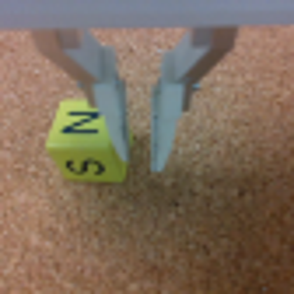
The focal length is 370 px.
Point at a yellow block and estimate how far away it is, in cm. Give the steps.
Position in the image: (78, 141)
Endpoints: (61, 103), (96, 179)
Span in pixels = √((96 - 61)² + (179 - 103)²) = 84 px
True span ≈ 4.6 cm
Distance = focal length · true span / span in pixels = 370 · 4.6 / 84 = 20.3 cm
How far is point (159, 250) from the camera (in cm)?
18.5
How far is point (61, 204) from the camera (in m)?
0.208
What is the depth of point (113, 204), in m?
0.203
